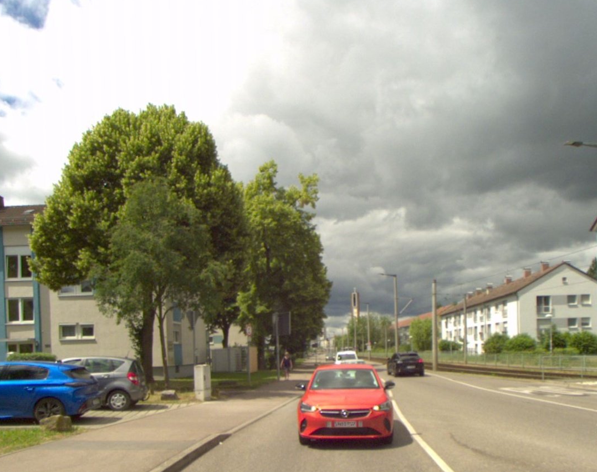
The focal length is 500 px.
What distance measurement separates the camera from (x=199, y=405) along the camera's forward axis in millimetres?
16142

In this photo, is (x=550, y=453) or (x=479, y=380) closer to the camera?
(x=550, y=453)

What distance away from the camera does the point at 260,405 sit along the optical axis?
54.8 feet

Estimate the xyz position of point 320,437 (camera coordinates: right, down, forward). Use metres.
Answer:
(0.35, 3.29, 7.85)

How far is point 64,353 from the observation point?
96.5 feet

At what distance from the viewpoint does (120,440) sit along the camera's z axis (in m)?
9.43

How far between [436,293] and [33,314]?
27.7 metres

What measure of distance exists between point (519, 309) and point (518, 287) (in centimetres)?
296

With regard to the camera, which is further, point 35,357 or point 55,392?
point 35,357

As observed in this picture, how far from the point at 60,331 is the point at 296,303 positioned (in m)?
17.2

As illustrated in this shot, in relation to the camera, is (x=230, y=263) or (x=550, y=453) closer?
(x=550, y=453)

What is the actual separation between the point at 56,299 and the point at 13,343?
12.0 ft

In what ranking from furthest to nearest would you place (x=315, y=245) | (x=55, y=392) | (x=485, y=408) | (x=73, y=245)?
(x=315, y=245) > (x=73, y=245) > (x=485, y=408) > (x=55, y=392)

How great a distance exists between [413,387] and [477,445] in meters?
13.9

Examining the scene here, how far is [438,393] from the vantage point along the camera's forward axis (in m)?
18.4

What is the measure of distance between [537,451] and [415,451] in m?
1.96

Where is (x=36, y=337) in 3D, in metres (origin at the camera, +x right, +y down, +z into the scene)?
(-15.45, 5.97, 29.44)

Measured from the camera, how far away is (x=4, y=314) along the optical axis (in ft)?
98.0

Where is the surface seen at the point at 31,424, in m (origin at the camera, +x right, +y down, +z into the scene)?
(-6.49, 4.49, 11.58)

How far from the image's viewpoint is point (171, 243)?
784 inches

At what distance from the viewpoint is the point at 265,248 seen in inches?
1714

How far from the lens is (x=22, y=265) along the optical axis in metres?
30.6

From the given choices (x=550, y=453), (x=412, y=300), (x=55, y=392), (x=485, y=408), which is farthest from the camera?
(x=412, y=300)
